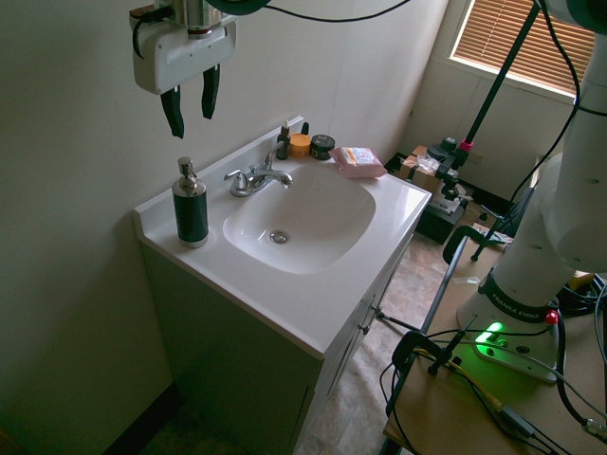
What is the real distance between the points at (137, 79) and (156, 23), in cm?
7.7
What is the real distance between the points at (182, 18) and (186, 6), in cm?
1.7
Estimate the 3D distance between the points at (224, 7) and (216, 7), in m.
0.01
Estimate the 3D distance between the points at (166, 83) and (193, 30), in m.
0.08
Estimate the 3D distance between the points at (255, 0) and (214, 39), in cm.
20.6
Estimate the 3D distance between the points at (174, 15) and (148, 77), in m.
0.09
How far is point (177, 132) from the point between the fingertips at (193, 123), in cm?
5.1
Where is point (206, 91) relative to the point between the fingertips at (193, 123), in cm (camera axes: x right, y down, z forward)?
2.4, -5.5, -0.4
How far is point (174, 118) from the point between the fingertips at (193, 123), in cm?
6.5
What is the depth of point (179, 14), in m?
0.49
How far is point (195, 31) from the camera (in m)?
0.52
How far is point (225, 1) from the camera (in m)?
0.40
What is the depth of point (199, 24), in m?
0.50
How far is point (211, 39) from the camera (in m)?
0.57
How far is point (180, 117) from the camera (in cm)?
59.2
